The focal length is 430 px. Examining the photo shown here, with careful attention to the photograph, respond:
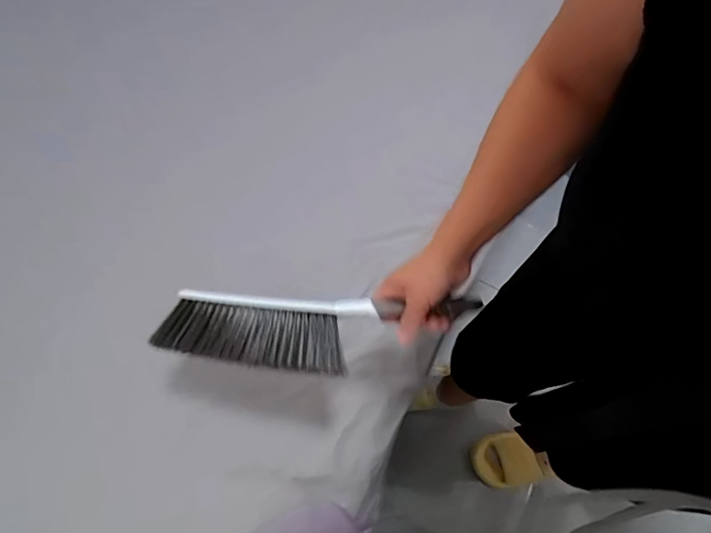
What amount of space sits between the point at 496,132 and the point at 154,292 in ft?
1.867

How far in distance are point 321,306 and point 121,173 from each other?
312 mm

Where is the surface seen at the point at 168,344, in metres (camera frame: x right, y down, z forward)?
(-0.218, 0.090, 0.505)

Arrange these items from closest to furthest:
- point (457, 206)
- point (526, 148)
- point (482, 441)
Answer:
point (526, 148) → point (457, 206) → point (482, 441)

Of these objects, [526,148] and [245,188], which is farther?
[245,188]

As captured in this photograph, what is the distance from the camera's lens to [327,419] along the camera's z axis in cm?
58.4

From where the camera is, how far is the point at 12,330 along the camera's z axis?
62.3 cm

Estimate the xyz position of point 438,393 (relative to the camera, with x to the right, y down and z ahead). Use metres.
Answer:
(0.193, 0.298, 1.014)

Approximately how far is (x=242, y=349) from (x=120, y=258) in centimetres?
28.0

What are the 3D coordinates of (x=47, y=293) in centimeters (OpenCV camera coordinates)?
(-44.4, 4.0, 62.5)

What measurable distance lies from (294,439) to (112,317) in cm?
35.1

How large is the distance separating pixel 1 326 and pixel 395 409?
1.867 feet

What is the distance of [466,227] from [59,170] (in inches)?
18.86

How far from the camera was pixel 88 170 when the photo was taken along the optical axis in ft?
1.736

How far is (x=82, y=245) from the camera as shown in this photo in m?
0.605

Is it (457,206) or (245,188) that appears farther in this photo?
(245,188)

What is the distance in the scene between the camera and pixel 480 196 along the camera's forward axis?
1.290 feet

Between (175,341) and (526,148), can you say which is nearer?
(526,148)

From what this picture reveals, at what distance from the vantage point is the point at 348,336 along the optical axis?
1.955 feet

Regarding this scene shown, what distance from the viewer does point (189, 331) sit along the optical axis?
0.507 m

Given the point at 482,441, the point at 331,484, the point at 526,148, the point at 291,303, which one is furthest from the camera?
the point at 482,441

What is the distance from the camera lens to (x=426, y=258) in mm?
438

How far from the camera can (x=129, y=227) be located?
2.031ft
